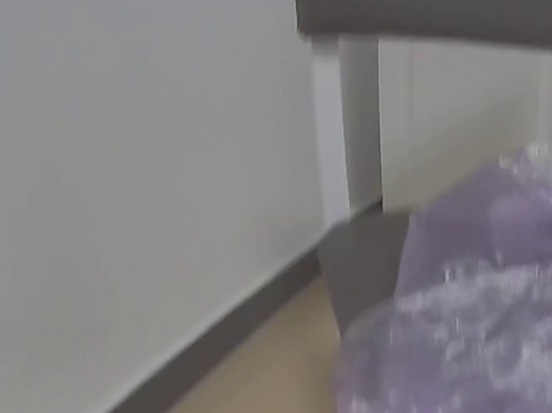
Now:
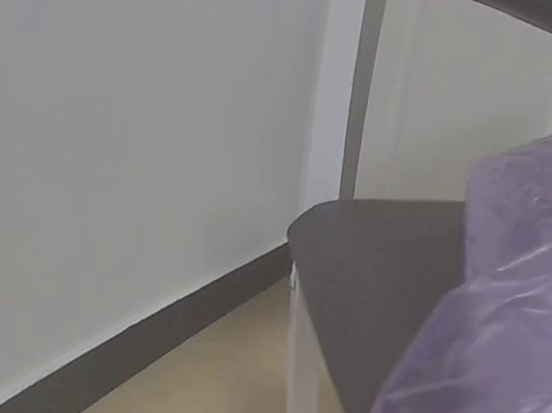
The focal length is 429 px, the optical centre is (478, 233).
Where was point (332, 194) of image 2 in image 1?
[346, 212]
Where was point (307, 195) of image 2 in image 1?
[327, 212]
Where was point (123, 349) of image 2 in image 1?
[209, 347]
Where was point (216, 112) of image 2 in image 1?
[252, 137]
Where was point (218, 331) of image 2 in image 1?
[285, 319]
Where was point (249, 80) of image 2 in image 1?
[274, 103]
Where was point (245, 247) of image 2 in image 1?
[298, 245]
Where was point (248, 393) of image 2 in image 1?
[317, 368]
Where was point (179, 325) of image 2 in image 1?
[252, 320]
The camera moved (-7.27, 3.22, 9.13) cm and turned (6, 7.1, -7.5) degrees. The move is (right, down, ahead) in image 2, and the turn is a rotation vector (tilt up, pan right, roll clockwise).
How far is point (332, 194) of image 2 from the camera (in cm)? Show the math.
Same point in image 1: (346, 212)
Lens distortion: small
Corrected for the turn = (346, 212) rotated by (-6, -7.1, 7.5) degrees = (287, 236)
Shift in x = 287 - 332 = -45 px
Pixels from centre = 287 - 478 = -191 px
Depth = (focal length × move right - pixels from centre × move ahead) / shift = (429 × (-7.27) - (-191) × 9.13) / (-45) = (-3118.83 - (-1743.83)) / (-45) = -1375 / (-45) = 30.6 cm
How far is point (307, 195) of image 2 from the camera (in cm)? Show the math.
Same point in image 1: (327, 212)
Lens distortion: too large to triangulate
Estimated depth ≈ 29.2 cm
